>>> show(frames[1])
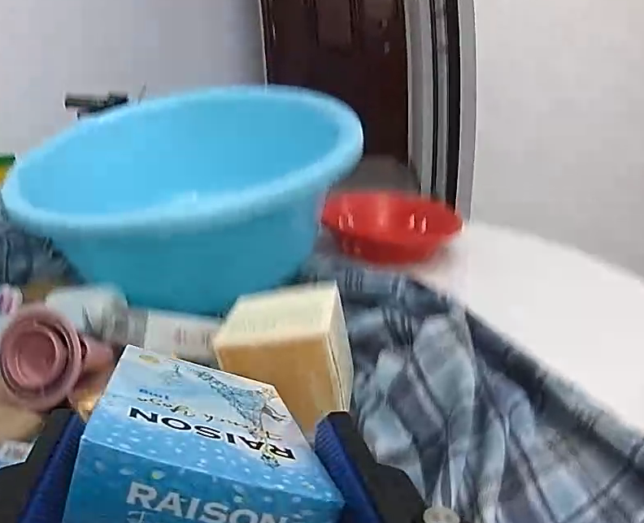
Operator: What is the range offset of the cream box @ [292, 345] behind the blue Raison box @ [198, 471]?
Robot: roughly 14.3 cm
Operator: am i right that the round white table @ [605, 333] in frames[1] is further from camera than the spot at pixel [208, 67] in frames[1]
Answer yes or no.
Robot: no
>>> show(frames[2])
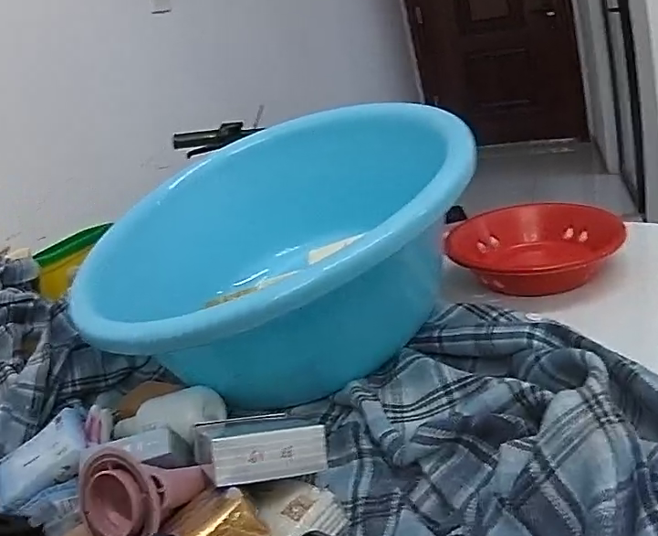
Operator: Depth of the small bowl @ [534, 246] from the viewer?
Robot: roughly 50.2 cm
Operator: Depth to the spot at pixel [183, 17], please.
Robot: roughly 153.4 cm
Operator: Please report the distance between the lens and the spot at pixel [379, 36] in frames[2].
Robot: roughly 329.7 cm
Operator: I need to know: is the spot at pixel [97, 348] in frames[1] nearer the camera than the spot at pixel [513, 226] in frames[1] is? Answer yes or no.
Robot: yes
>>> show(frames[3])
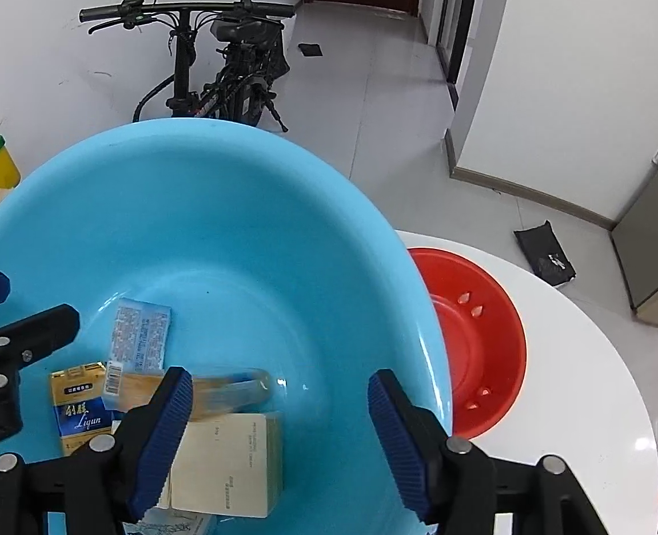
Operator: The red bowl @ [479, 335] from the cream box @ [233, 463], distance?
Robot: roughly 22.5 cm
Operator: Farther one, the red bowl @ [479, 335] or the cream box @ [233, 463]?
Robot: the red bowl
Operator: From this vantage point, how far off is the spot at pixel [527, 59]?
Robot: roughly 95.1 cm
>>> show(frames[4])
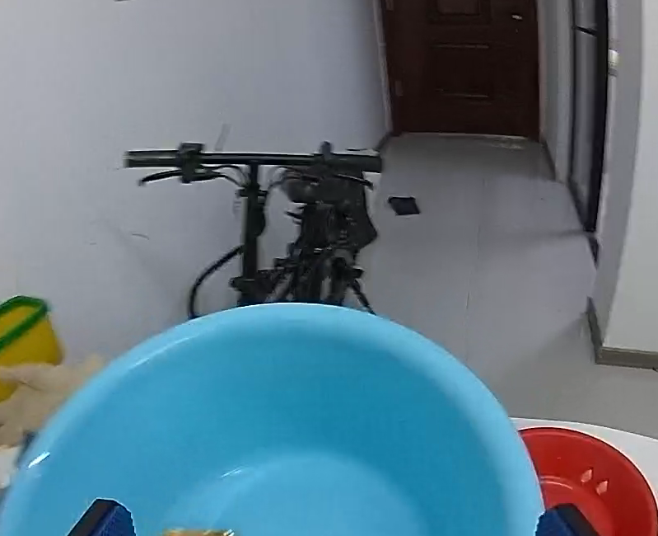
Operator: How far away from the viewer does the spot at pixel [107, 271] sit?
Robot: roughly 114.8 cm
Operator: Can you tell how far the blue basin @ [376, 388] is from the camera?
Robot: roughly 30.3 cm
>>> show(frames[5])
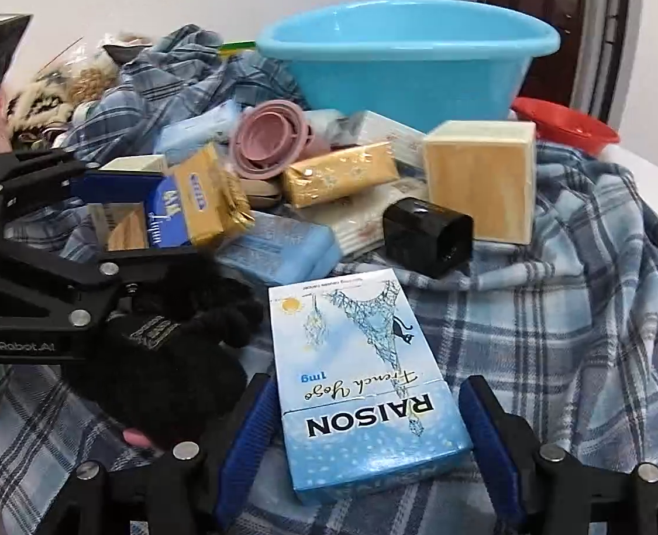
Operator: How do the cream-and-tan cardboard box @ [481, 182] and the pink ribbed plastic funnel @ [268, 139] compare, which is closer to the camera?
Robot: the cream-and-tan cardboard box
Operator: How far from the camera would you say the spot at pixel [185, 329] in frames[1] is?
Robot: roughly 25.9 cm
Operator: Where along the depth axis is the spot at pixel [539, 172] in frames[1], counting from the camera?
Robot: roughly 159.1 cm
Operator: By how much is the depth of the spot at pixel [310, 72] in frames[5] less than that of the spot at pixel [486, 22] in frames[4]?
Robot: 313.7 cm
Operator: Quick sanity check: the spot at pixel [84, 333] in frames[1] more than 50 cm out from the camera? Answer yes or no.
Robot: no
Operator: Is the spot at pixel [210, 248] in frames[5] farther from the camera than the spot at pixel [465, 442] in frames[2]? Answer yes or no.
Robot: no
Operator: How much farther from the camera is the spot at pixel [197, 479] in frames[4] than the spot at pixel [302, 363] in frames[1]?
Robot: 10.8 cm
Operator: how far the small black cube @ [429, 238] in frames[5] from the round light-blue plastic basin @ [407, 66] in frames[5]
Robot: roughly 14.8 cm
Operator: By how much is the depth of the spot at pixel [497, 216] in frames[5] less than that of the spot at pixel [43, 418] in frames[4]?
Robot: 28.8 cm
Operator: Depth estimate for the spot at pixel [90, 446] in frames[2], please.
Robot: roughly 32.6 cm
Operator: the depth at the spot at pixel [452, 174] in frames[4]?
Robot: roughly 318.1 cm
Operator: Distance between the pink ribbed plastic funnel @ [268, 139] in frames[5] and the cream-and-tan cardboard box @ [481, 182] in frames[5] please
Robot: roughly 13.4 cm
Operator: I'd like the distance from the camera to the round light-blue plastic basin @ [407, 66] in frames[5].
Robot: roughly 22.8 cm
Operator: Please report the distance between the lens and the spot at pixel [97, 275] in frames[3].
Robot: roughly 22.3 cm
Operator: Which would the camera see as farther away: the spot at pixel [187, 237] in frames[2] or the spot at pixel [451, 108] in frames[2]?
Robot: the spot at pixel [451, 108] in frames[2]
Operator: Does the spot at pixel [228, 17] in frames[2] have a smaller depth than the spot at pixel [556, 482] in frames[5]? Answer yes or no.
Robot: no
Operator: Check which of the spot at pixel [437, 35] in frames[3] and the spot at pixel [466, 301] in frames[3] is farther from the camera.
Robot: the spot at pixel [437, 35] in frames[3]
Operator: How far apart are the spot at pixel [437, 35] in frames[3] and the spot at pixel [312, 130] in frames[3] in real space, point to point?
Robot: roughly 184.1 cm
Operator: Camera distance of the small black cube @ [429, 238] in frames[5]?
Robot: roughly 16.5 cm
